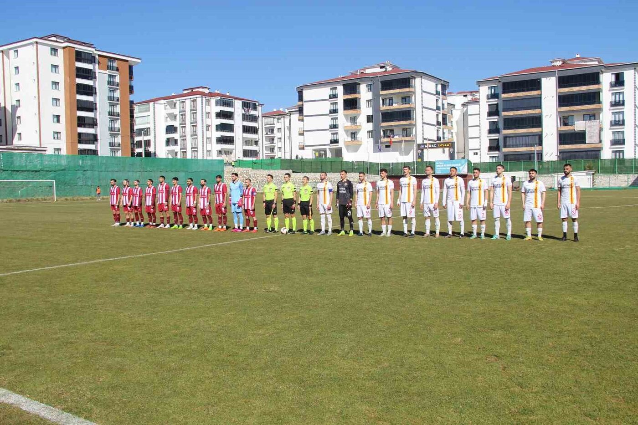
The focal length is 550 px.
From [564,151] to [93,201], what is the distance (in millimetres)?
61837

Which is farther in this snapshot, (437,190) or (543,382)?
(437,190)

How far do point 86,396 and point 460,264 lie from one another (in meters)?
8.02

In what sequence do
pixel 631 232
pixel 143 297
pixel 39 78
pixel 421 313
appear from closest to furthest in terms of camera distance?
pixel 421 313, pixel 143 297, pixel 631 232, pixel 39 78

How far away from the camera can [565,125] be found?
7644cm

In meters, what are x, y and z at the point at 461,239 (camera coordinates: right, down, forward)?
(4.12, 0.77, 15.76)

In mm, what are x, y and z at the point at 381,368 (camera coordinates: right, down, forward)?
(586, 1461, 5113)

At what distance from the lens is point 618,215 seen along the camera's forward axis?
22281 millimetres

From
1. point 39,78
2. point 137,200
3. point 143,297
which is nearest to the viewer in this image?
point 143,297

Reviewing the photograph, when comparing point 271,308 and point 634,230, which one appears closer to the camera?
point 271,308

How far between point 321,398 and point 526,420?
158 cm

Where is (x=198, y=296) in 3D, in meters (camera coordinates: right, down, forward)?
(-1.86, 1.29, 8.41)

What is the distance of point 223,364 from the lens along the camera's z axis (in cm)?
532

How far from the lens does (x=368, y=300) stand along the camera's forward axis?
26.0 feet

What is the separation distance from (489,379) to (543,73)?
3165 inches

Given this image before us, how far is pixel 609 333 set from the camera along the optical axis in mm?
6074

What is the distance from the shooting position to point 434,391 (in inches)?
180

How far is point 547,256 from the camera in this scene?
1196cm

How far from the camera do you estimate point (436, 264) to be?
11.1 metres

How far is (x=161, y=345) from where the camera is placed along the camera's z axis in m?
5.91

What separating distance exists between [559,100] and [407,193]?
6847 cm

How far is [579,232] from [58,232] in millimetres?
16893

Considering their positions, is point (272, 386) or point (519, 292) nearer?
point (272, 386)
